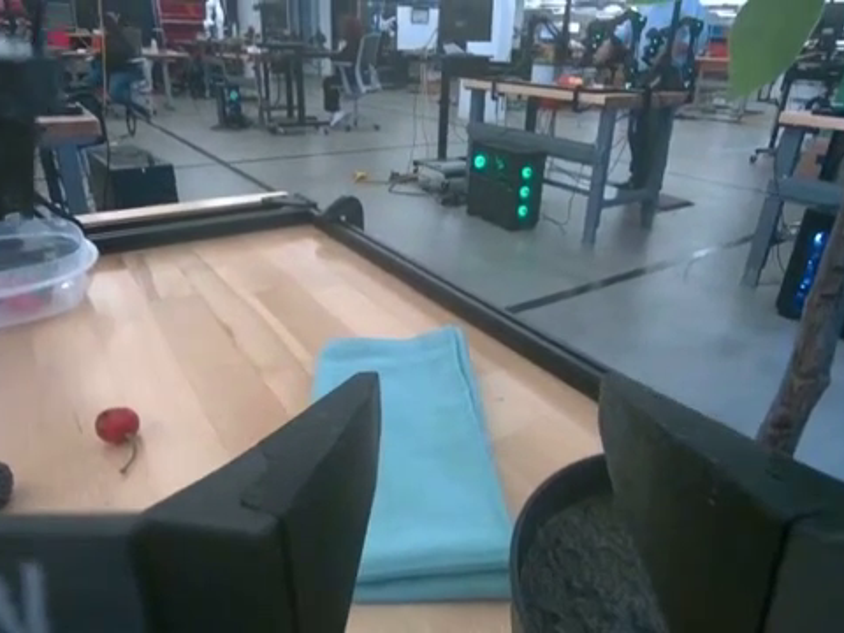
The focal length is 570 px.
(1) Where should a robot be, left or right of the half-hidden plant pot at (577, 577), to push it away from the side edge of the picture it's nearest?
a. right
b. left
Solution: a. right
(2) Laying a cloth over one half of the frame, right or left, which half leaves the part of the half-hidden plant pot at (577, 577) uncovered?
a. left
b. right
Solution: a. left
